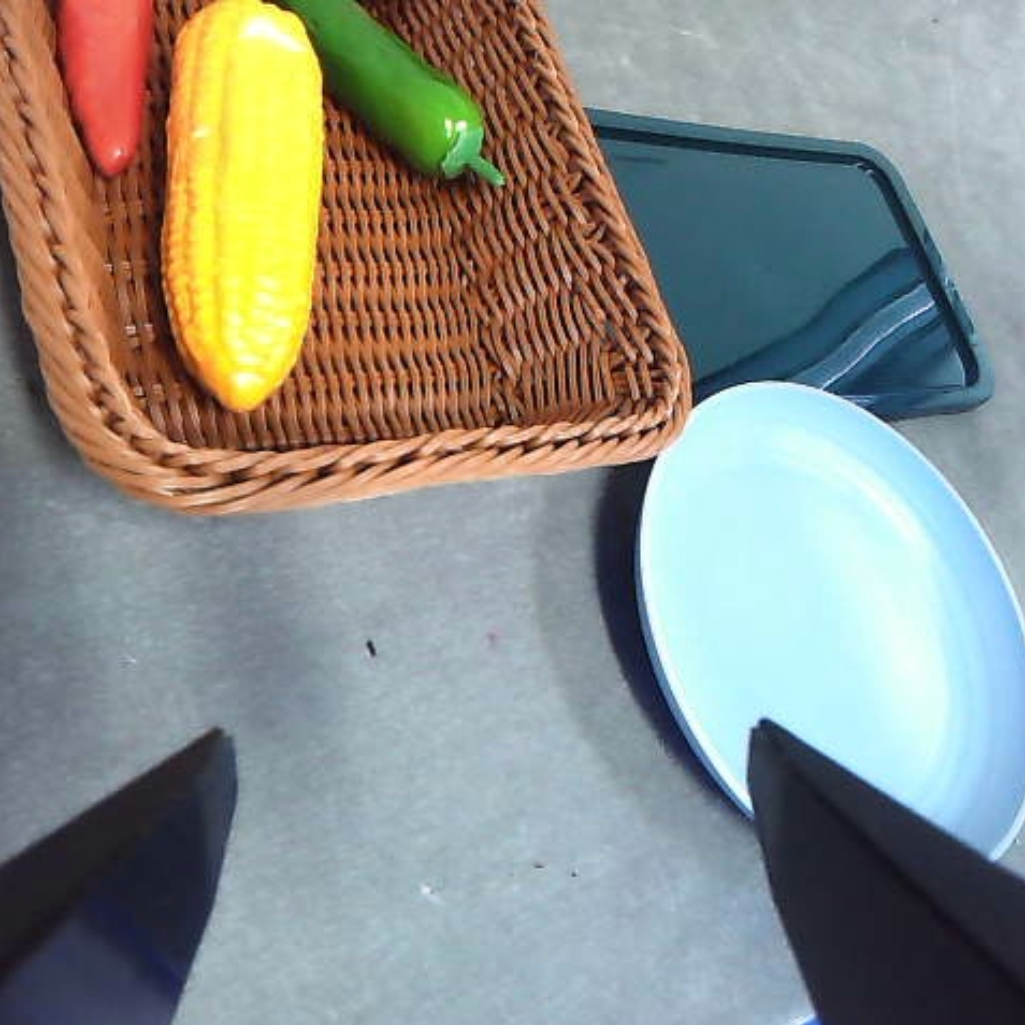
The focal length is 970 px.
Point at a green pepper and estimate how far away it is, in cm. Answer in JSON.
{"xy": [396, 89], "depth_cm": 34.6}
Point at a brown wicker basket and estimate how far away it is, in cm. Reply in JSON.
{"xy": [374, 460], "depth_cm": 25.7}
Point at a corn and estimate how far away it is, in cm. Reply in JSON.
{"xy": [246, 194], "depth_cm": 27.9}
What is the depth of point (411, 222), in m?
0.367
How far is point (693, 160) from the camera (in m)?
0.483
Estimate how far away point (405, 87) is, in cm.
34.6
